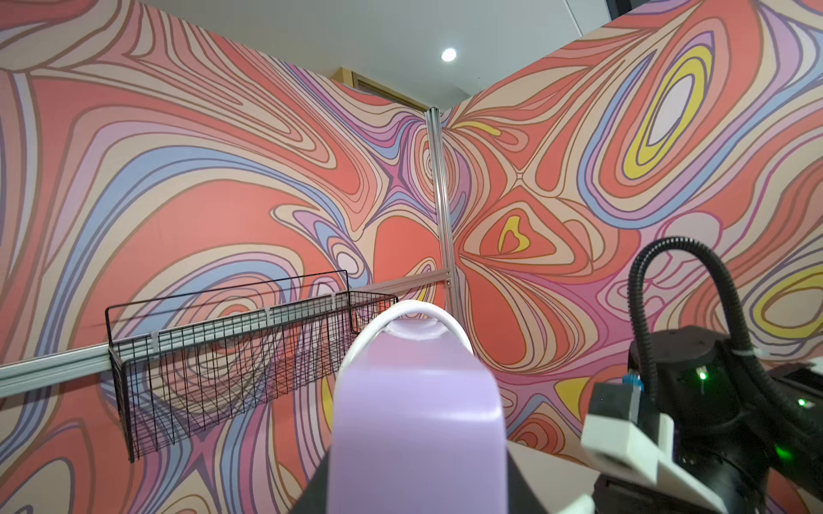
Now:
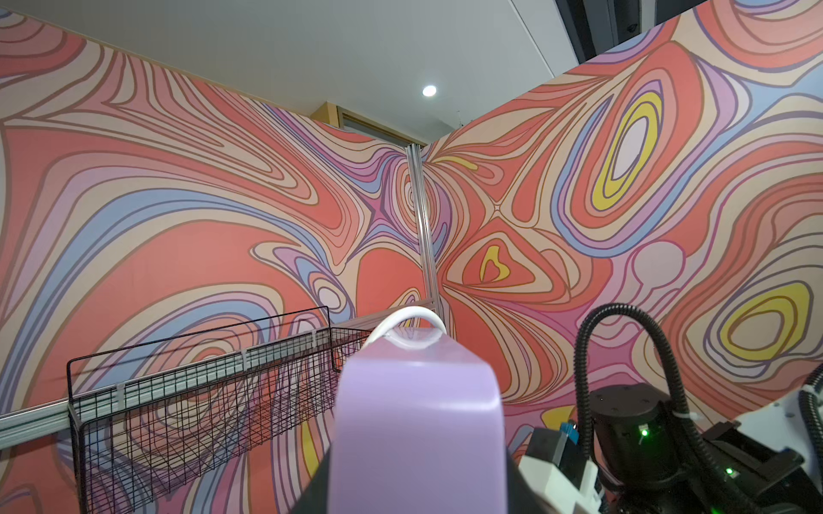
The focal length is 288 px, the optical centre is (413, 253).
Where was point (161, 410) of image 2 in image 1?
[192, 359]
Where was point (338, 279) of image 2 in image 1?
[356, 245]
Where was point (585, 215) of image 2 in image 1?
[614, 184]
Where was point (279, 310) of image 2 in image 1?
[299, 272]
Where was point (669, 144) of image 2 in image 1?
[716, 104]
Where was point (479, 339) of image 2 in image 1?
[495, 309]
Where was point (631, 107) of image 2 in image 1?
[675, 64]
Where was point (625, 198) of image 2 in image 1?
[660, 165]
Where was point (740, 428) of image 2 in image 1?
moved
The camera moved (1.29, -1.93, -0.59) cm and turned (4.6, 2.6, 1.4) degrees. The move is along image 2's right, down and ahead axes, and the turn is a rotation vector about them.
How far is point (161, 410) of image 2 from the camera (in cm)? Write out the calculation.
In image 1: (192, 359)
Lens distortion: small, but non-square pixels can throw off triangulation
Depth ≈ 43.3 cm
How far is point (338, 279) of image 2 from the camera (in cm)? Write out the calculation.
In image 1: (356, 245)
Lens distortion: small
Corrected for the turn = (356, 245) rotated by (-4.6, -2.6, -1.4) degrees = (342, 270)
Disparity in y = 270 - 279 = -9 px, too small to triangulate
Depth ≈ 72.0 cm
